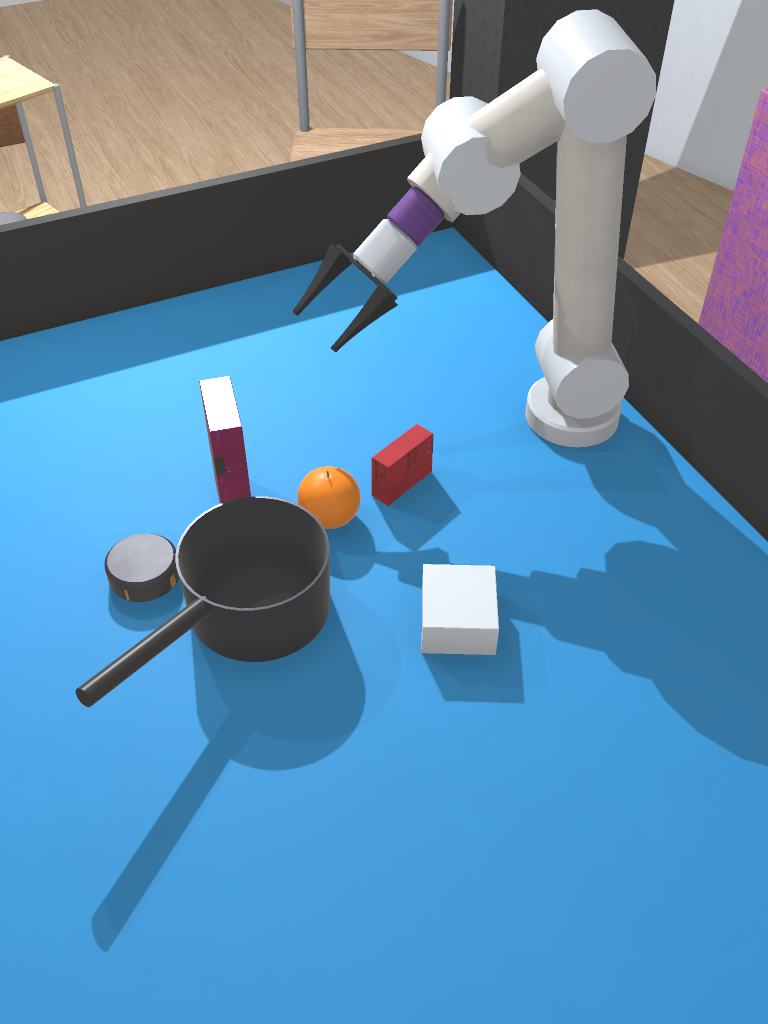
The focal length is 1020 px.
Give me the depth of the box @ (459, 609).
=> 1127 mm
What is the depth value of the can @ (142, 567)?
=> 1186 mm
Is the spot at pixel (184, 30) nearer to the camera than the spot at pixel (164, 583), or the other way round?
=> The spot at pixel (164, 583)
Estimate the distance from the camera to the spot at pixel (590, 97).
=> 1037 mm
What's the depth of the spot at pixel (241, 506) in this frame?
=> 1187 mm
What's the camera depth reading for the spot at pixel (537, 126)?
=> 1108 mm
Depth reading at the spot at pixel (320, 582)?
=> 1107 mm
